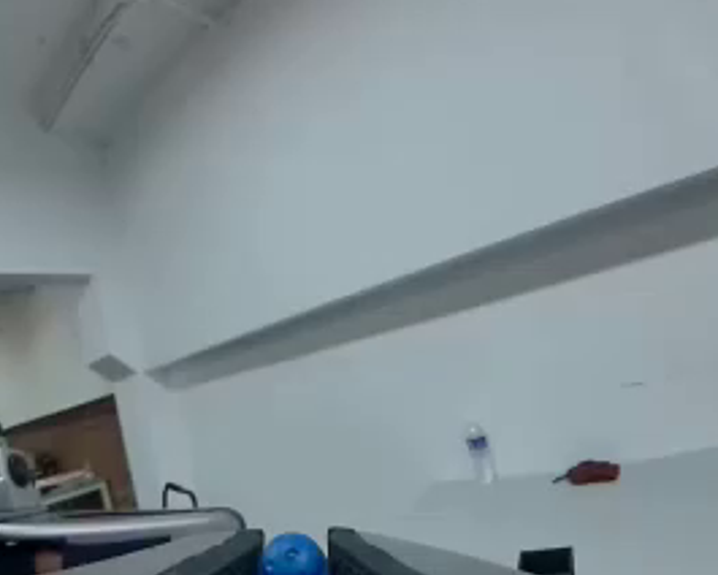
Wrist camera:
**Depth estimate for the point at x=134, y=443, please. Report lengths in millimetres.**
Around 1930 mm.

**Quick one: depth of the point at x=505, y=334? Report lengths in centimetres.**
Around 122.1 cm.

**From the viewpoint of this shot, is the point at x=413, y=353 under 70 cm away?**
No.

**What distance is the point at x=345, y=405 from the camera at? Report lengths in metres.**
Around 1.476 m.

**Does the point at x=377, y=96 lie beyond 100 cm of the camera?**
Yes.

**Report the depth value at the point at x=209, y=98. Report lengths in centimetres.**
Around 171.9 cm.

